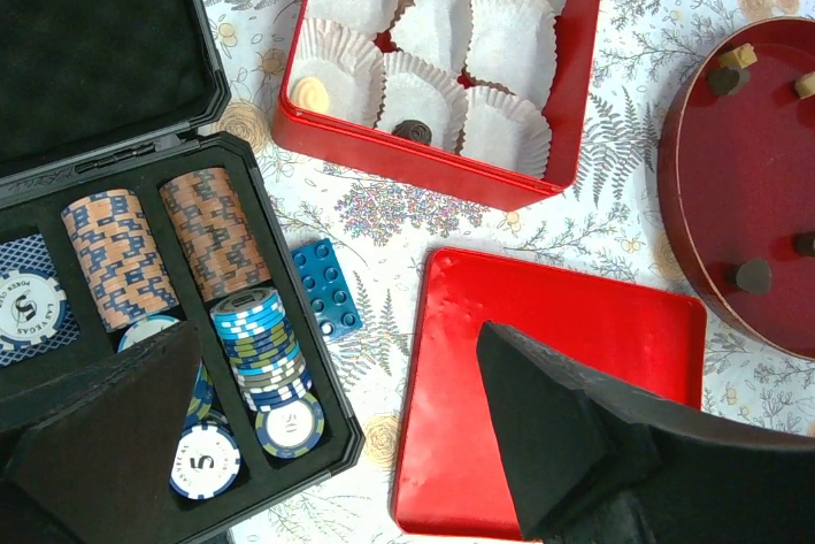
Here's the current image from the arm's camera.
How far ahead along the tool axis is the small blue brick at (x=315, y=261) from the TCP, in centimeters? 13.3 cm
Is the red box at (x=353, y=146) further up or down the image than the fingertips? up
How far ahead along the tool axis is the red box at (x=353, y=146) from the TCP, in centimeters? 18.4 cm
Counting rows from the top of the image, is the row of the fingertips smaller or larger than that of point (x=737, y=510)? smaller
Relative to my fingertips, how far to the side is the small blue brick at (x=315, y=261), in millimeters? left: 19 mm
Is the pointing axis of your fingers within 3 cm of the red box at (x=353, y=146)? nope
